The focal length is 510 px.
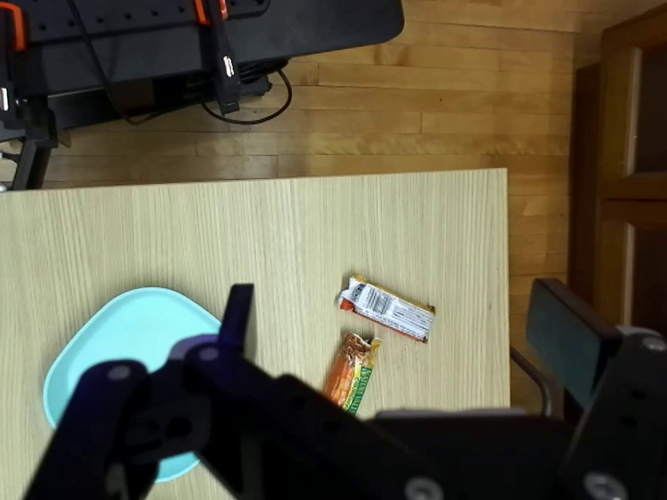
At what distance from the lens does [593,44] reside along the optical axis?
60.35 inches

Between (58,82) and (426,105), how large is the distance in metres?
1.084

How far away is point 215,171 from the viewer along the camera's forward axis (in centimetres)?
122.7

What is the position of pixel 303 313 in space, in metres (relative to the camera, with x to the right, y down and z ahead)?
(-0.036, 0.074, 0.587)

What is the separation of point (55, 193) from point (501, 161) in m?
1.259

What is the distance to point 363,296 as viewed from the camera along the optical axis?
58.2 centimetres

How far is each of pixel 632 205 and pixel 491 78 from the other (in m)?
0.492

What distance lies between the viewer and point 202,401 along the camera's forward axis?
102mm

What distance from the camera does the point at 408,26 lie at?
1.351 meters

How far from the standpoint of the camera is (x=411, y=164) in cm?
139.3

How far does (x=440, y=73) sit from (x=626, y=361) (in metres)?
1.403

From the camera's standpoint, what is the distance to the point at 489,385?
26.71 inches

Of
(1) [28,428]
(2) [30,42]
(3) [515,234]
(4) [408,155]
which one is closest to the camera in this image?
(2) [30,42]

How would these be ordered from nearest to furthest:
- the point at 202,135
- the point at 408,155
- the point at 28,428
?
the point at 28,428 < the point at 202,135 < the point at 408,155

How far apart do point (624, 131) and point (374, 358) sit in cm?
109.4

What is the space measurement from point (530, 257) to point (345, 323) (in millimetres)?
1095

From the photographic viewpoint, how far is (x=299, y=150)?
1291 millimetres

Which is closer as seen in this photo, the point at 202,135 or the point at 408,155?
the point at 202,135

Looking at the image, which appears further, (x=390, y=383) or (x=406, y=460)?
(x=390, y=383)

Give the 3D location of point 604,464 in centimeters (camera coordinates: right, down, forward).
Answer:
(3.8, 3.1, 7.6)

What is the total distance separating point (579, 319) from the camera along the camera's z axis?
13.5 cm

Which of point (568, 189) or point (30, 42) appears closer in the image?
point (30, 42)

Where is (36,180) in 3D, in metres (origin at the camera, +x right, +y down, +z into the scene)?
(-0.582, -0.137, 0.953)
